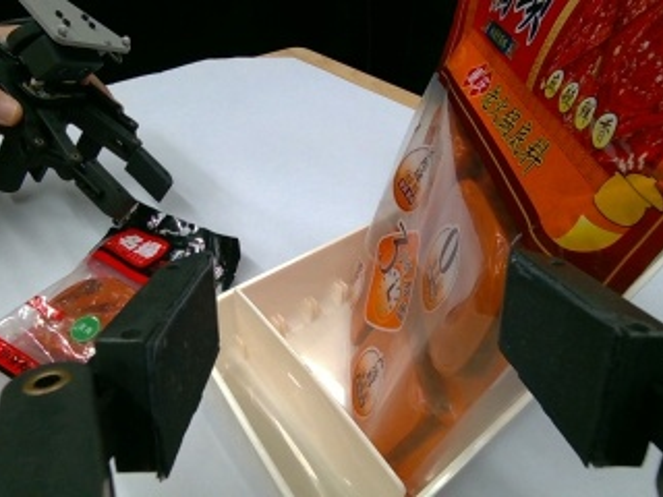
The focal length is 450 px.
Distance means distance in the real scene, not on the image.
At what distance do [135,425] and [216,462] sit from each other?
0.610ft

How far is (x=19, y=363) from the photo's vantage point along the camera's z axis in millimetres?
254

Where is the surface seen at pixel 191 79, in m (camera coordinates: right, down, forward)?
(-0.188, -0.227, 0.597)

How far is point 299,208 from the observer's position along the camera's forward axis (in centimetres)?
39.6

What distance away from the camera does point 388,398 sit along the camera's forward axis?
196 millimetres

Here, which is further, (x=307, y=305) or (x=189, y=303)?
(x=307, y=305)

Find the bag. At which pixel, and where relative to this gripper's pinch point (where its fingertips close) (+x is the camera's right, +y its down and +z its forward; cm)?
[545, 133], offset (6.0, -4.2, 2.6)

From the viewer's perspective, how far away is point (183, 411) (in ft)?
0.25

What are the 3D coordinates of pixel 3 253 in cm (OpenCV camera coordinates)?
(-25.2, 0.4, 33.7)

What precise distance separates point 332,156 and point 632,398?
1.360 ft

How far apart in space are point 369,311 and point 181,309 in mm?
173

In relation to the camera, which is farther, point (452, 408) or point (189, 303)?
point (452, 408)

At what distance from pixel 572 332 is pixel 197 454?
0.21m

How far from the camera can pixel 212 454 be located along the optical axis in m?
0.23

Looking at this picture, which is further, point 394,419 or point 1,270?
point 1,270

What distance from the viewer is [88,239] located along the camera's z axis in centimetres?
35.3

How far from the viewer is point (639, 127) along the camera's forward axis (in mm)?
103

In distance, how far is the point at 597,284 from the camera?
8.3 cm
